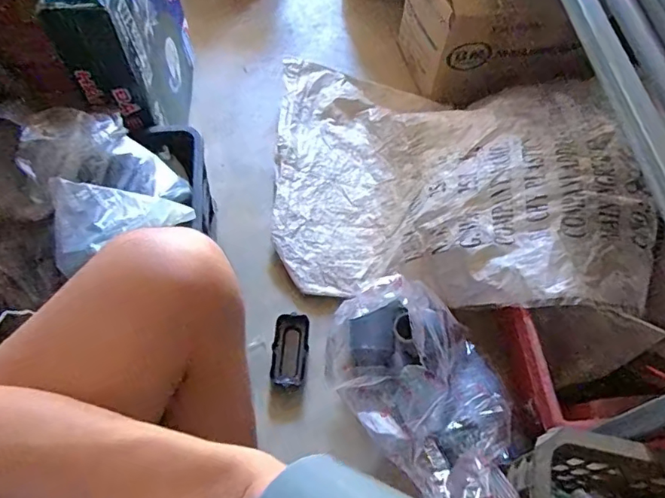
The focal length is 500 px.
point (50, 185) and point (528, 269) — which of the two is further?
point (528, 269)

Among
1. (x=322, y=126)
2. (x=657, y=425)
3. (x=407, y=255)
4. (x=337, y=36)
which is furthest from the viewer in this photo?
(x=337, y=36)

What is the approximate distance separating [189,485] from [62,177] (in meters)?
0.453

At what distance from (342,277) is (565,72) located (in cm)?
65.5

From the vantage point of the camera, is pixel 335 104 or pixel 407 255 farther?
pixel 335 104

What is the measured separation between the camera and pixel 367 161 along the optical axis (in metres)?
0.971

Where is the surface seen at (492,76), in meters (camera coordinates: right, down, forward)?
(0.330, -0.355, 1.019)

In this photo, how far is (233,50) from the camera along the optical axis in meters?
1.185

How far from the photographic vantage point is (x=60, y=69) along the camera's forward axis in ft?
2.270

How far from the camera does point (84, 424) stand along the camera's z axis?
0.323 m

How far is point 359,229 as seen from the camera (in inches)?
34.94

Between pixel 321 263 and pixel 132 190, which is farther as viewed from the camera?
pixel 321 263

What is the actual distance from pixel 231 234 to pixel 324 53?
0.570m

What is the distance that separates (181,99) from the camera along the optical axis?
94.9 cm

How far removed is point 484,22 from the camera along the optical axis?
0.920 m

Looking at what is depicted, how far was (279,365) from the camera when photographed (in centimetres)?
76.9

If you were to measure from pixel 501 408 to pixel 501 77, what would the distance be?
710 mm

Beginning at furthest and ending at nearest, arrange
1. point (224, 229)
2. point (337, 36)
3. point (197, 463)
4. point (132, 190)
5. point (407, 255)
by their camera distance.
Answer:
1. point (337, 36)
2. point (224, 229)
3. point (407, 255)
4. point (132, 190)
5. point (197, 463)

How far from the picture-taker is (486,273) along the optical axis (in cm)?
71.5

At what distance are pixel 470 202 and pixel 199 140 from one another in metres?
0.430

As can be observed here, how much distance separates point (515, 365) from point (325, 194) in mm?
439

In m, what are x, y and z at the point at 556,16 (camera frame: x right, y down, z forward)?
(0.422, -0.438, 0.931)

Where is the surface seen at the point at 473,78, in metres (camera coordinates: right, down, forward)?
(0.289, -0.349, 1.016)
